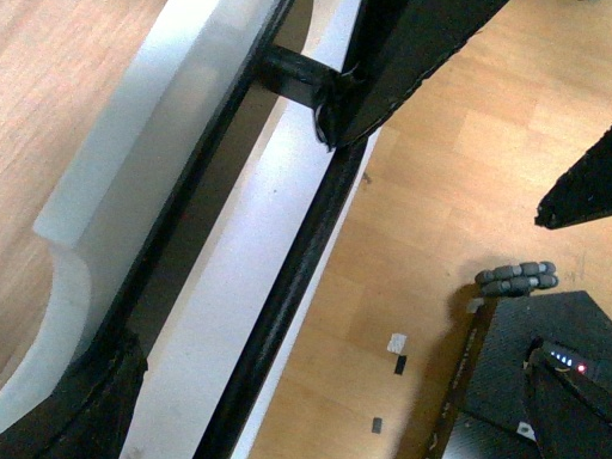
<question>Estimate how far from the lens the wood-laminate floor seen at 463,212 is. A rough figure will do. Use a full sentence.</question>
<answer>Relative to the camera, the wood-laminate floor seen at 463,212 sits at a depth of 97 cm.</answer>
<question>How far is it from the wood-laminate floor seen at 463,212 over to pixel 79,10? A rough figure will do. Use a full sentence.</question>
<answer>The distance of the wood-laminate floor seen at 463,212 from pixel 79,10 is about 87 cm.</answer>
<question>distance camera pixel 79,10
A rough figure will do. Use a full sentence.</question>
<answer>Seen from the camera, pixel 79,10 lies at a depth of 21 cm.</answer>
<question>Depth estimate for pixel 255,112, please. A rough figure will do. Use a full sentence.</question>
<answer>From where the picture was taken, pixel 255,112 is about 11 cm away.</answer>
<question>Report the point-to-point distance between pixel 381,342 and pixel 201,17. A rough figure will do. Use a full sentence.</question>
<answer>Measured point to point, pixel 381,342 and pixel 201,17 are 90 cm apart.</answer>
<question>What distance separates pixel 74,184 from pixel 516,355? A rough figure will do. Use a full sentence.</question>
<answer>A straight line from pixel 74,184 to pixel 516,355 would be 86 cm long.</answer>
